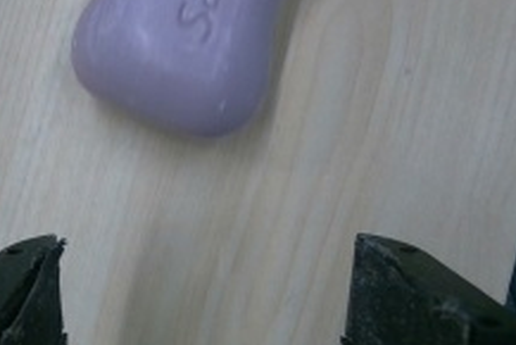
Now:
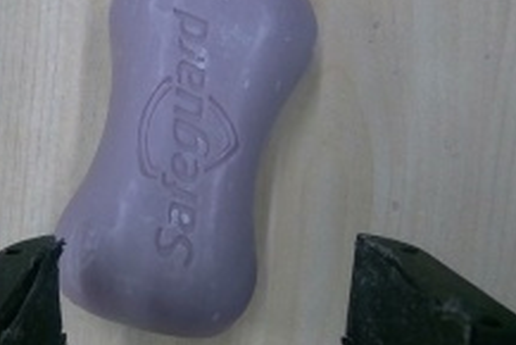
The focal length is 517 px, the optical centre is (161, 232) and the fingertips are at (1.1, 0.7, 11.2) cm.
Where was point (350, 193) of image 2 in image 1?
[365, 51]
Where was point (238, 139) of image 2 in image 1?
out of view
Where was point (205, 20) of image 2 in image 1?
out of view
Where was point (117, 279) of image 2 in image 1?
[135, 46]
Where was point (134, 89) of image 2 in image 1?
out of view
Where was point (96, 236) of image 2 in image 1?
[123, 4]
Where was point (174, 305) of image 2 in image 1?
[185, 81]
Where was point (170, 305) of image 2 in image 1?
[181, 80]
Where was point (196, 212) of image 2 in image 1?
out of view
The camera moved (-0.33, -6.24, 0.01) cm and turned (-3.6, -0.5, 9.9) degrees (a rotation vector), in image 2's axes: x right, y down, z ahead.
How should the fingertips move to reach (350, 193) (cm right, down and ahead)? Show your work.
Same point in image 1: (365, 51)
Lens distortion: small
With the camera's turn undone = (365, 51) rotated by (3.6, 0.5, -9.9) degrees = (338, -21)
Disparity in y = -21 - 193 = -214 px
Pixels from centre = -21 - 232 = -253 px
Depth = (focal length * move down - pixels from centre * move ahead) / disparity = (517 * (-6.24) - (-253) * 0.01) / (-214) = (-3226.08 - (-2.53)) / (-214) = -3223.55 / (-214) = 15.1 cm
Right of the camera = (x - centre x) * depth / focal length = (350 - 161) * 15.1 / 517 = 5.5 cm
Down from the camera = (y - centre y) * depth / focal length = (193 - 232) * 15.1 / 517 = -1.1 cm
From the fingertips = (right, down, depth) - fingertips = (5.5, -1.1, 15.1) - (1.1, 0.7, 11.2) = (4.4, -1.8, 3.9) cm
Between the fingers? no
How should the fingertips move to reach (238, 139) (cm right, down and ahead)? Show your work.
Same point in image 1: out of view, so can't triangulate
Estimated depth ~ 12.2 cm
Right of the camera = (x - centre x) * depth / focal length = (238 - 161) * 12.2 / 517 = 1.8 cm
Down from the camera = (y - centre y) * depth / focal length = (139 - 232) * 12.2 / 517 = -2.2 cm
From the fingertips = (right, down, depth) - fingertips = (1.8, -2.2, 12.2) - (1.1, 0.7, 11.2) = (0.7, -2.9, 1.0) cm
Between the fingers? no
